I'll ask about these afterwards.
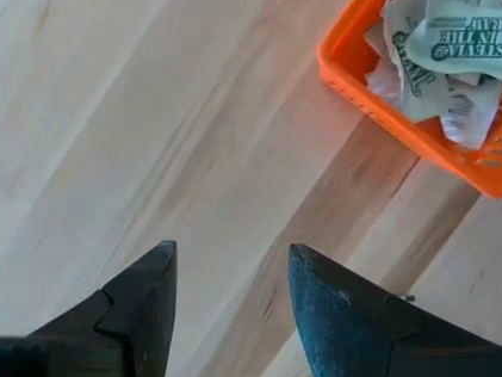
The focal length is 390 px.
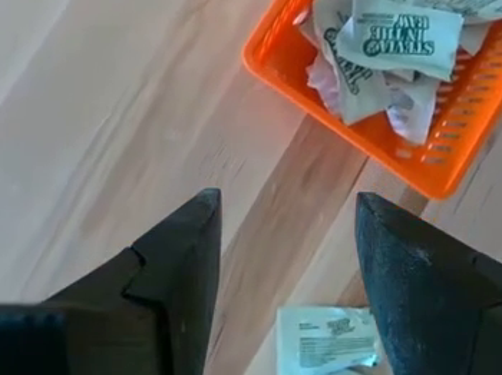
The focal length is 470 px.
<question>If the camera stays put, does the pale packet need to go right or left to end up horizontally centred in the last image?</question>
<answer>left</answer>
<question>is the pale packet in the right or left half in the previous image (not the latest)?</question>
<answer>right</answer>
